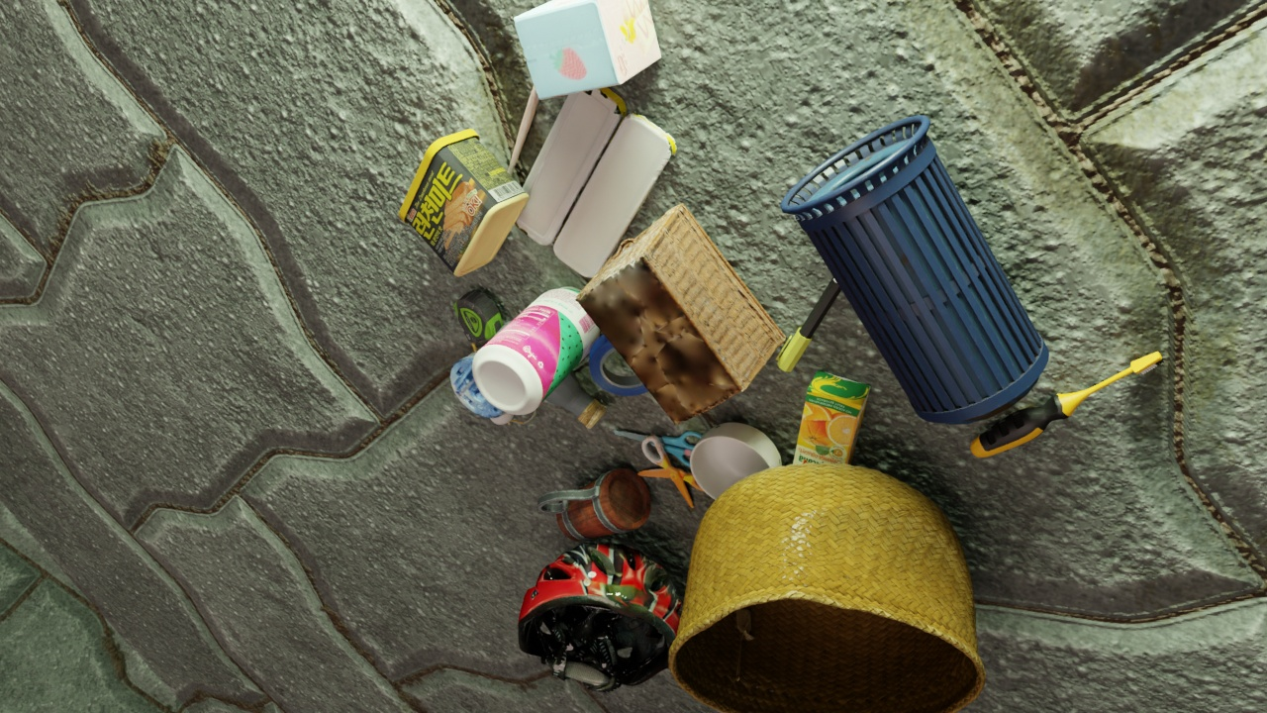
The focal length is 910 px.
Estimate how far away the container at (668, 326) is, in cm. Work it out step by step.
Edge pixels: (624, 240), (740, 392)
Real span parallel to the image plane ≈ 20.1 cm
Span in the image = √((740 − 624)² + (392 − 240)²) = 191 px
Distance from the camera = focal length × real span ÷ span in the image = 910 × 20.1 ÷ 191 = 95.8 cm
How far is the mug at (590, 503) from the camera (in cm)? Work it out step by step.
Edge pixels: (557, 523), (649, 489)
Real span parallel to the image plane ≈ 12.8 cm
Span in the image = √((649 − 557)² + (523 − 489)²) = 98 px
Distance from the camera = focal length × real span ÷ span in the image = 910 × 12.8 ÷ 98 = 118.9 cm
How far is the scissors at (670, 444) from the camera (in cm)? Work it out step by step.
Edge pixels: (613, 429), (690, 461)
Real span parallel to the image plane ≈ 10.3 cm
Span in the image = √((690 − 613)² + (461 − 429)²) = 83 px
Distance from the camera = focal length × real span ÷ span in the image = 910 × 10.3 ÷ 83 = 112.9 cm
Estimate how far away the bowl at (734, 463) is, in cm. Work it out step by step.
Edge pixels: (693, 478), (769, 438)
Real span parallel to the image plane ≈ 10.0 cm
Span in the image = √((769 − 693)² + (478 − 438)²) = 86 px
Distance from the camera = focal length × real span ÷ span in the image = 910 × 10.0 ÷ 86 = 105.8 cm
